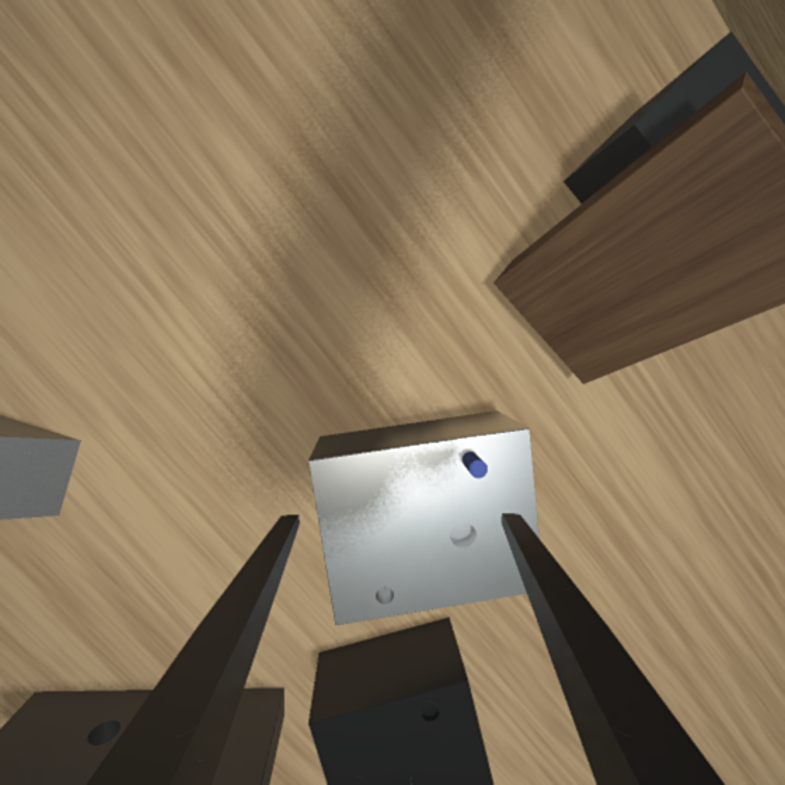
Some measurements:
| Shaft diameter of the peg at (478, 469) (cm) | 0.9 centimeters |
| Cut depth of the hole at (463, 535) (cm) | 0.8 centimeters |
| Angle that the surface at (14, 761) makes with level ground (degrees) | 90° |
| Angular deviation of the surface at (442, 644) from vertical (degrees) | 0° |
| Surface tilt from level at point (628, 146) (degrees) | 90° |
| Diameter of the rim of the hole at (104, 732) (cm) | 1.6 centimeters |
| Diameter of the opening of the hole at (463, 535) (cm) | 1.4 centimeters |
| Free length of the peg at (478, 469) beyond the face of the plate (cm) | 1.6 centimeters |
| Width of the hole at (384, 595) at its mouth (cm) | 1.0 centimeters |
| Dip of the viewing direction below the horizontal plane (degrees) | 82° |
